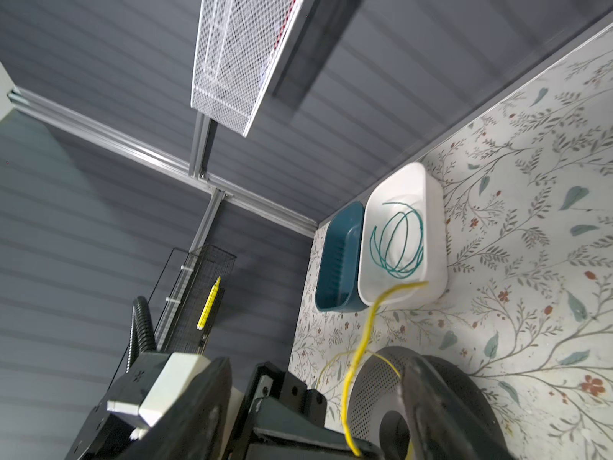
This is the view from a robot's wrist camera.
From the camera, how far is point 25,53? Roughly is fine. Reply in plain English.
I'd say 61 cm.
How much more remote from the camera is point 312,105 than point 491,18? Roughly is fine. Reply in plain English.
20 cm more distance.
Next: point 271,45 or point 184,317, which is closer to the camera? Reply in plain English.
Point 271,45 is closer.
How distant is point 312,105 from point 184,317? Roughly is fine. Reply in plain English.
I'd say 63 cm.
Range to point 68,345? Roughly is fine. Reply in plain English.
Somewhere near 64 cm.
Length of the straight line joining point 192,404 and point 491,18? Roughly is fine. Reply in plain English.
About 54 cm apart.
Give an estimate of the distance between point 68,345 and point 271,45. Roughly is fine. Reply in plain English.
About 77 cm.
